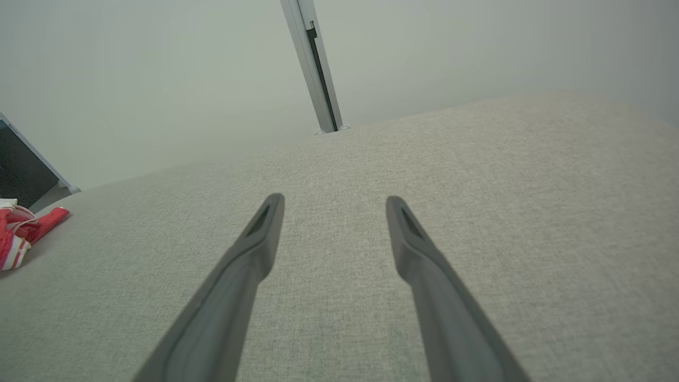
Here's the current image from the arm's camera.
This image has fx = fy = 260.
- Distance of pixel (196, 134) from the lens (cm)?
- 75.9 centimetres
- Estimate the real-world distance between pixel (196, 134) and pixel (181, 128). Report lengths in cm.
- 4.3 centimetres
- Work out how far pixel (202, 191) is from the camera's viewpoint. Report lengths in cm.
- 34.7 centimetres
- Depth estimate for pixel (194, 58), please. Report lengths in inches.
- 24.8 inches
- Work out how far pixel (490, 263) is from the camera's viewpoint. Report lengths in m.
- 0.174 metres
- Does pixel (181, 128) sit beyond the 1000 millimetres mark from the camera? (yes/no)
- no
